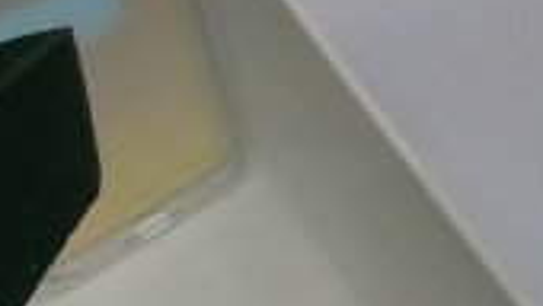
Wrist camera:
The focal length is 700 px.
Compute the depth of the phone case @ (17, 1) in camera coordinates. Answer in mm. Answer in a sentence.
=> From where the picture was taken, the phone case @ (17, 1) is about 182mm away.
